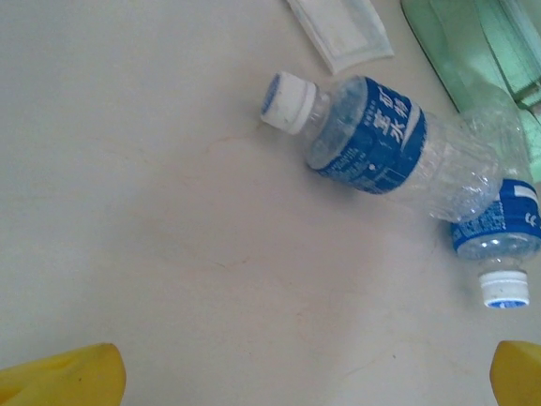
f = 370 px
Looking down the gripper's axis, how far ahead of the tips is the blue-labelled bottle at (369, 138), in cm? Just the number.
13.2
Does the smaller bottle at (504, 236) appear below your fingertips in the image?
No.
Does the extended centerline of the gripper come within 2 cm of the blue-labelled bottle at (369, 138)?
No.
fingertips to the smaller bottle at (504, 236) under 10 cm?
No.
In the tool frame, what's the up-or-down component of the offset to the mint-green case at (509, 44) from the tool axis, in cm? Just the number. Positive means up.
+7.6
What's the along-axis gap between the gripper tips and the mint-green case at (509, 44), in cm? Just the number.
29.3
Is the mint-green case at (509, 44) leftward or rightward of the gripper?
right
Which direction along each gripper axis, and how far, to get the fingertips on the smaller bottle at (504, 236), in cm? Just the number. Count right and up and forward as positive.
[+14.1, -4.8, +16.1]
